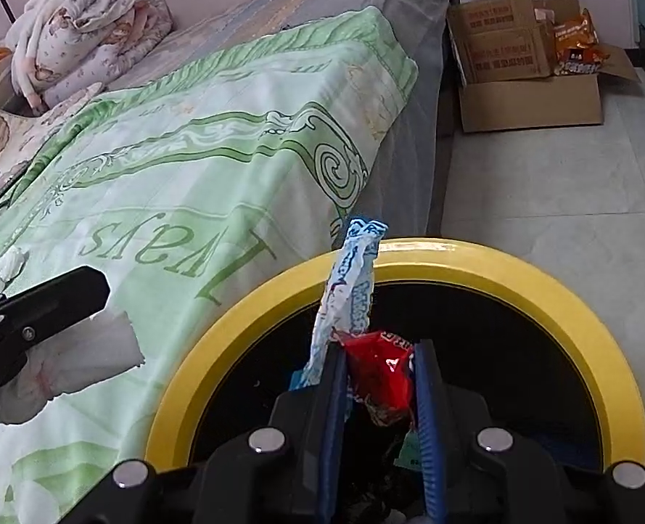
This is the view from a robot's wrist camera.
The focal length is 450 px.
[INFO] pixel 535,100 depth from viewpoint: 44.2 inches
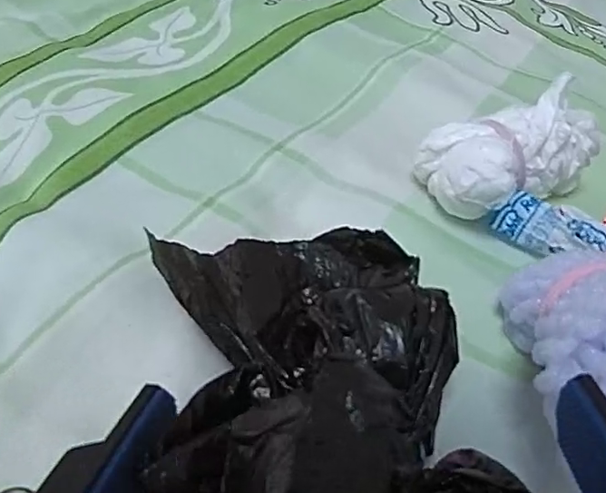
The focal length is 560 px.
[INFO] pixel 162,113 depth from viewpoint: 9.1 inches
